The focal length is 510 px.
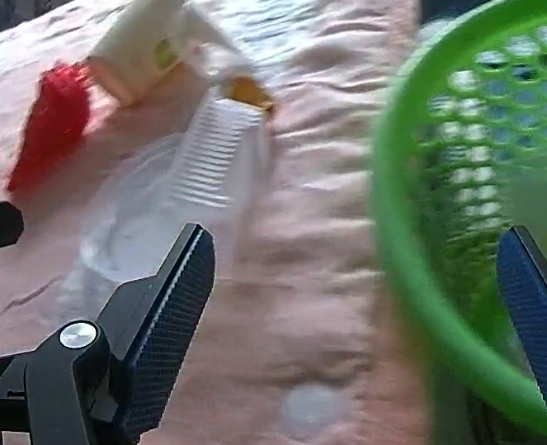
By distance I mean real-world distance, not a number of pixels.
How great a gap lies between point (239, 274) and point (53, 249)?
5.57 inches

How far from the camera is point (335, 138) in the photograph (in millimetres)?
263

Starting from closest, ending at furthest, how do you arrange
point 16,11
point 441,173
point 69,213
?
point 441,173, point 69,213, point 16,11

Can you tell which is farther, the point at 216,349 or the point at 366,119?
the point at 366,119

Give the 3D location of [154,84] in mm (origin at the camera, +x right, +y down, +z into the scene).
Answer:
(-93, -102, 375)

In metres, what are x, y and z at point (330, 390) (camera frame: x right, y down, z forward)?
(0.019, 0.064, 0.183)

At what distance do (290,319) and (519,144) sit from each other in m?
0.213

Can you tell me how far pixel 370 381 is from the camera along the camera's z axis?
178mm

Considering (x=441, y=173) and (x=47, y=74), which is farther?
(x=47, y=74)

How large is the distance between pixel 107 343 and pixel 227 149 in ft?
0.494

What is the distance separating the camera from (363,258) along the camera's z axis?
21.0cm

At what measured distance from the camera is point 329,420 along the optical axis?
0.578ft

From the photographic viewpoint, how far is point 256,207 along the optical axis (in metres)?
0.258

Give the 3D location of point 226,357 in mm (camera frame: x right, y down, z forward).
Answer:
(-21, 58, 210)

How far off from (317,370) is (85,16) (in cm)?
57.7

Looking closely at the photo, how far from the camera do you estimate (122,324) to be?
0.092 metres

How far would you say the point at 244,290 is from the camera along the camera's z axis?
0.229 metres

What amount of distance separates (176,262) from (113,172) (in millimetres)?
241

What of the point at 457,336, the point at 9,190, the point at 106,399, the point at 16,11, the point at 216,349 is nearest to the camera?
the point at 106,399

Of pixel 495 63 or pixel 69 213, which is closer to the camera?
pixel 495 63

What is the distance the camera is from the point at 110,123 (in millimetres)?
376

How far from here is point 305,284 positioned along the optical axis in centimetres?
21.6

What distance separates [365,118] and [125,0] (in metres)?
0.448
